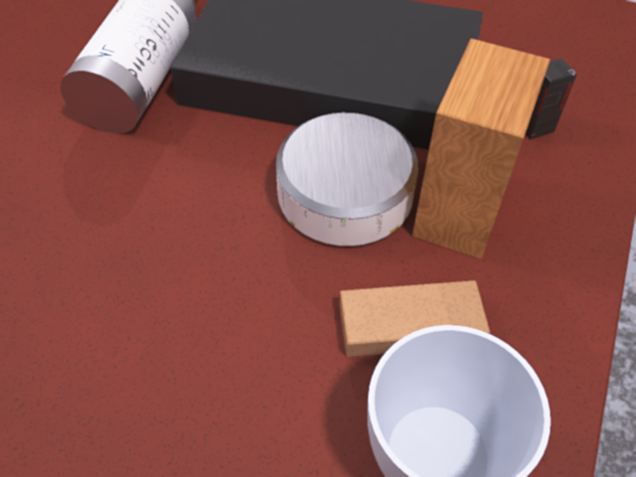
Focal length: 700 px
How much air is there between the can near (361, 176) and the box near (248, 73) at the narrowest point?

1cm

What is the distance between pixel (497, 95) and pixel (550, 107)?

12cm

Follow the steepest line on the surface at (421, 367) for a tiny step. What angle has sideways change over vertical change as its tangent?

10°

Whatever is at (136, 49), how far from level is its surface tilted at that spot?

37°

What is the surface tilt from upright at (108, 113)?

0°

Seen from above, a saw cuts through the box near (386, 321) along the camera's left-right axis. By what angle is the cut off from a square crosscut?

84°

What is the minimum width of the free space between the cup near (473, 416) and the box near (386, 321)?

3cm

